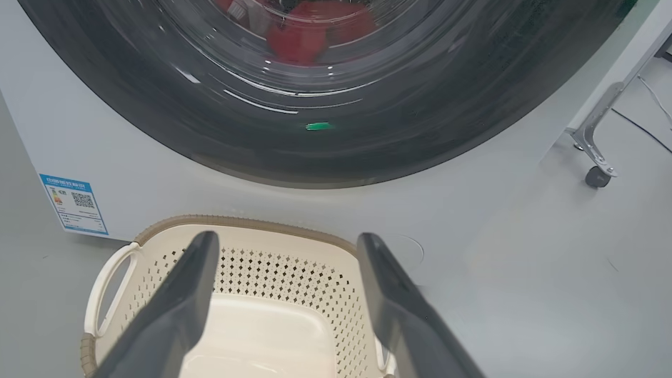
Input: Depth-wise, how much farther is point (x=625, y=127) than the castered stand leg near (x=596, y=173), in inches? Roughly is fine.
Output: Around 18 inches.
Input: I'm trying to figure out how much farther back the blue sticker near (x=76, y=204) is than point (x=110, y=65). Any idea, in inches? Roughly is fine.
Output: Around 6 inches.
Input: What is the distance between the camera and the washing machine door near (x=295, y=153), in inches? Roughly is fine.
Output: Around 13 inches.
Input: Okay, point (x=346, y=171) versus point (x=438, y=276): which one's closer to the camera?
Output: Point (x=346, y=171).
Input: Less than 30 inches between the lens and point (x=137, y=146)? Answer yes or no.
Output: Yes.
